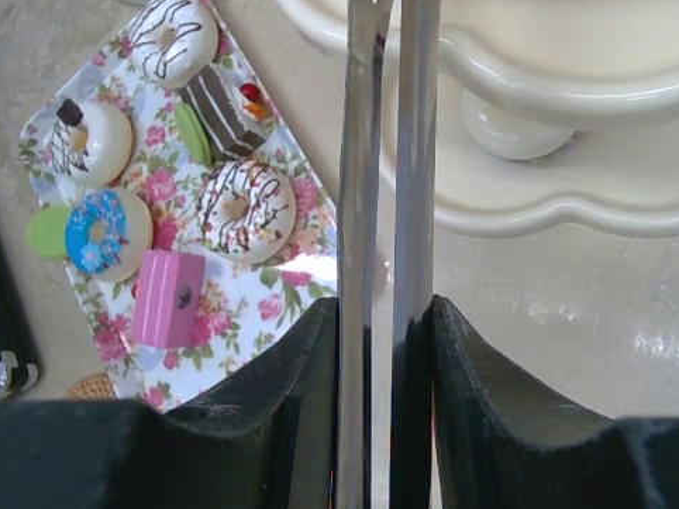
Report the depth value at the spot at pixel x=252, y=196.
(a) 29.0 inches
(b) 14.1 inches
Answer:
(b)
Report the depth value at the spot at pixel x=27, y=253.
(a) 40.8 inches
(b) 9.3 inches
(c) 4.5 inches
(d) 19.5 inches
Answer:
(d)
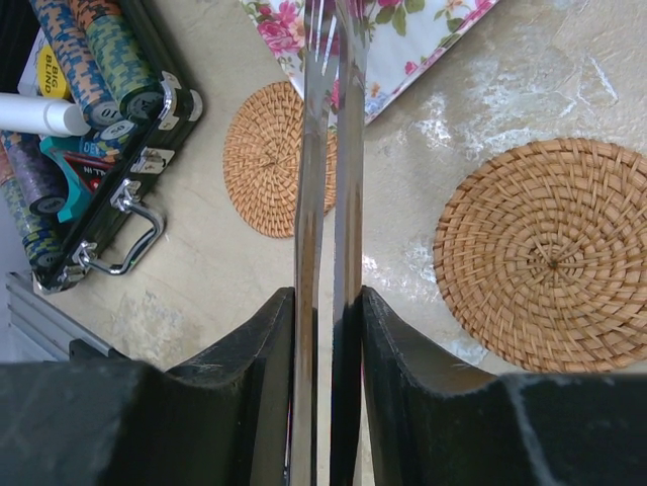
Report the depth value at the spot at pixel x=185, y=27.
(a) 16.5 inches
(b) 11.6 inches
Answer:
(b)
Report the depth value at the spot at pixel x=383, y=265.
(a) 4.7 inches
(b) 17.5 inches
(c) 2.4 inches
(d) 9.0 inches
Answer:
(d)
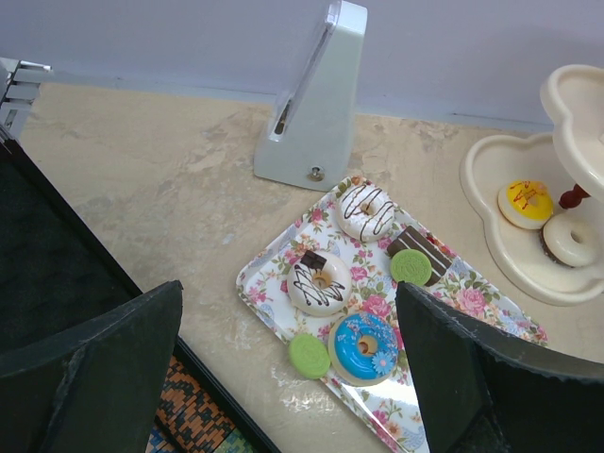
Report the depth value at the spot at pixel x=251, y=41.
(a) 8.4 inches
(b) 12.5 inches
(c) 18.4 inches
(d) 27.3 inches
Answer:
(c)
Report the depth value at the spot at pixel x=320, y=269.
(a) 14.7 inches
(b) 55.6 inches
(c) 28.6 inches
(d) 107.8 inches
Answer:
(a)
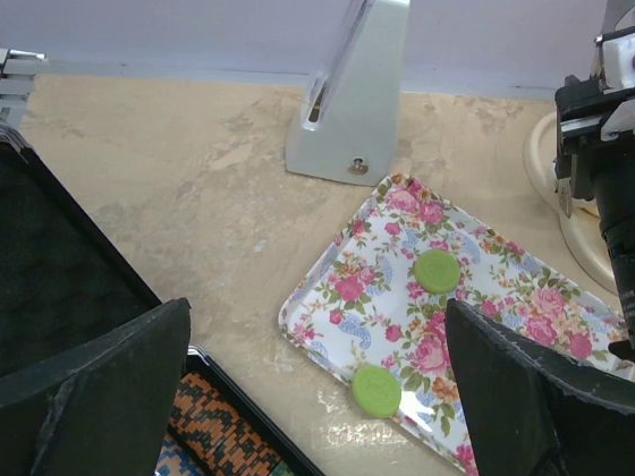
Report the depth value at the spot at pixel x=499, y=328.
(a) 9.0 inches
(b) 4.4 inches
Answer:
(b)
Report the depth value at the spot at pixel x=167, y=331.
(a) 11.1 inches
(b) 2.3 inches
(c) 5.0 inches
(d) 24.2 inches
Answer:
(c)
